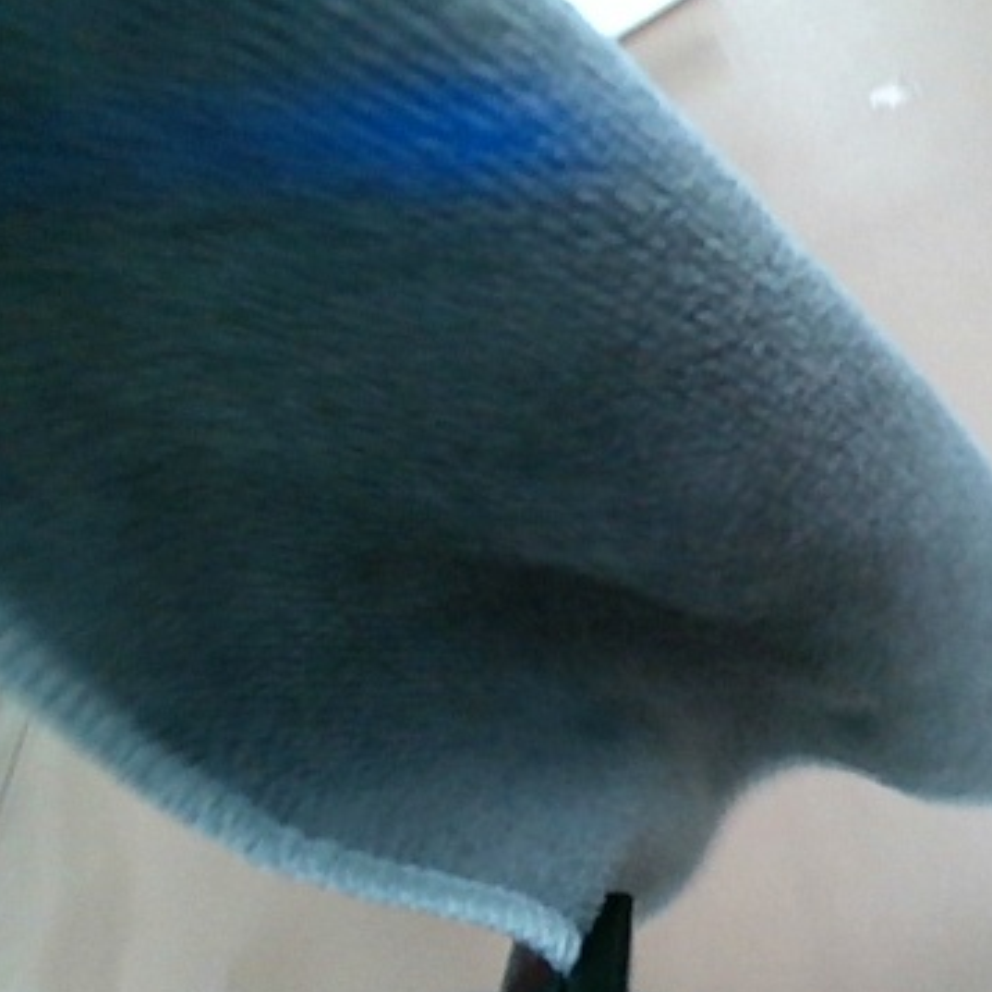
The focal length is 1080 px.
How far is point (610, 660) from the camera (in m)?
0.16
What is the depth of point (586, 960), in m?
0.14
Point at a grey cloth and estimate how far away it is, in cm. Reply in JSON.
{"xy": [295, 353], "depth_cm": 11.8}
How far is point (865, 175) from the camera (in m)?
0.70
